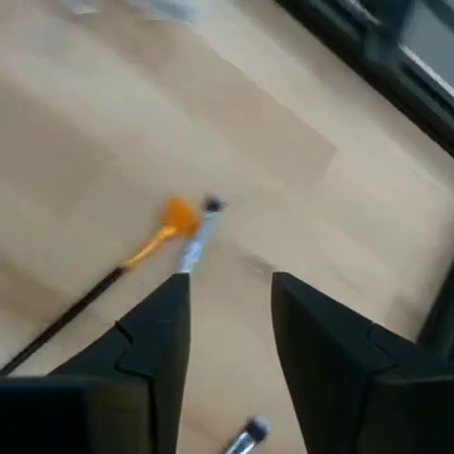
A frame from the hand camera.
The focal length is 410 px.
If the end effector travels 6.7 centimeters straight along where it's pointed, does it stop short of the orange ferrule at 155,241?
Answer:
yep
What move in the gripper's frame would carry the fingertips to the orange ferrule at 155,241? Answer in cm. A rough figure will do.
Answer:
left 4 centimeters, down 3 centimeters and forward 12 centimeters
